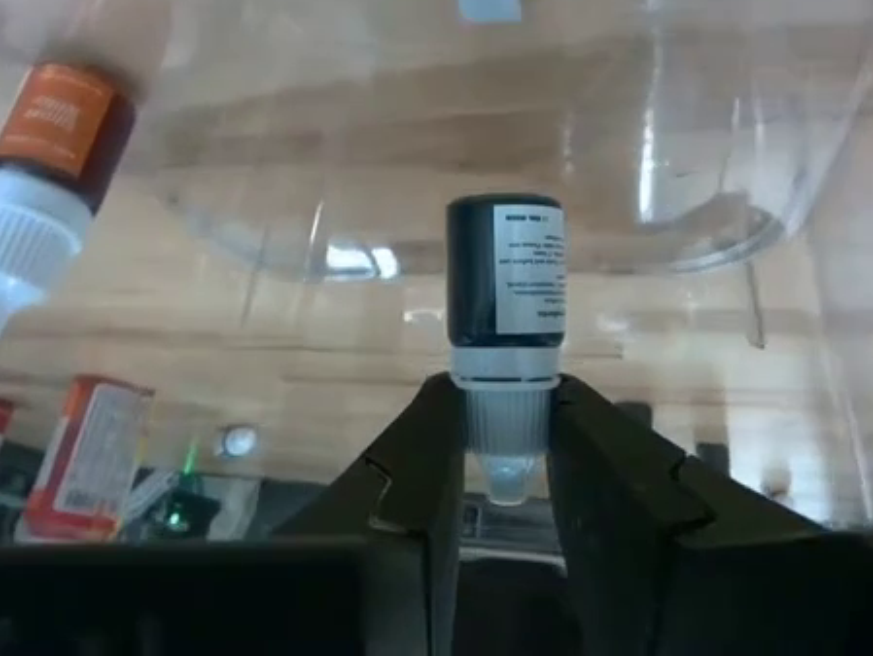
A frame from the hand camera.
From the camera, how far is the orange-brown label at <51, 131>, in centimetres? 10.4 centimeters from the camera.
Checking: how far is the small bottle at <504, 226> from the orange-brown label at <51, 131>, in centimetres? Best guess: 7.7 centimeters.
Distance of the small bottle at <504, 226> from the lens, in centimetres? That's 9.5 centimeters.
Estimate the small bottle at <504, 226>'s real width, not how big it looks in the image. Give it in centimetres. Around 1.6 centimeters across.
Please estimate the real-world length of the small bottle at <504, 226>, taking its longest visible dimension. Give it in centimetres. I make the small bottle at <504, 226> about 4.7 centimeters.
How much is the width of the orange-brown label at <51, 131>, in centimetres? Maybe 1.4 centimeters.
